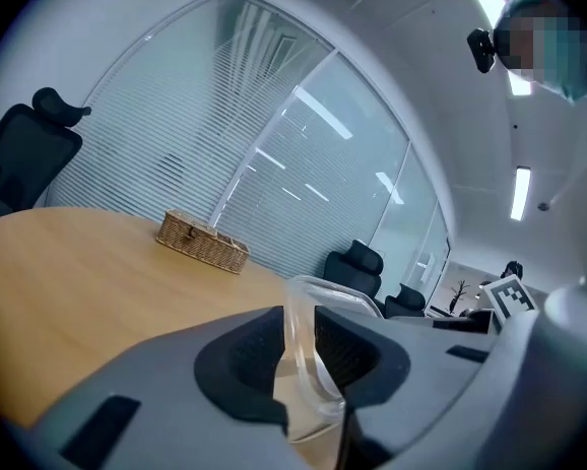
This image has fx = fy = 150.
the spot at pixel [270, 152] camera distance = 30.6 inches
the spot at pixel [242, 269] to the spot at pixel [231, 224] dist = 11.2 inches
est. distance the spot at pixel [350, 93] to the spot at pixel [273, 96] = 25.3 inches
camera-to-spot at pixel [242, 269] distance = 24.0 inches
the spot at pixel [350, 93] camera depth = 34.5 inches
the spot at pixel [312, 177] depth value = 35.6 inches
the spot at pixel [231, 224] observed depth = 30.7 inches
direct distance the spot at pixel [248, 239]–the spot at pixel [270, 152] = 19.4 inches
